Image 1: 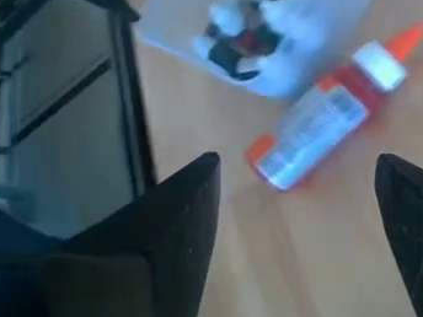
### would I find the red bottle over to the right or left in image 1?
right

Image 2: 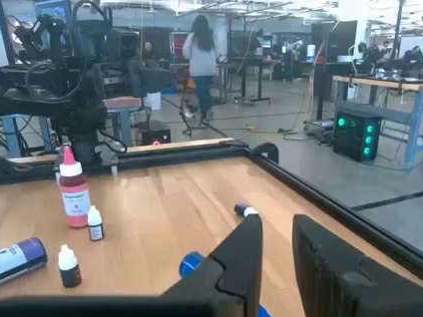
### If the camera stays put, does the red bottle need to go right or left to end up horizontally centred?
right

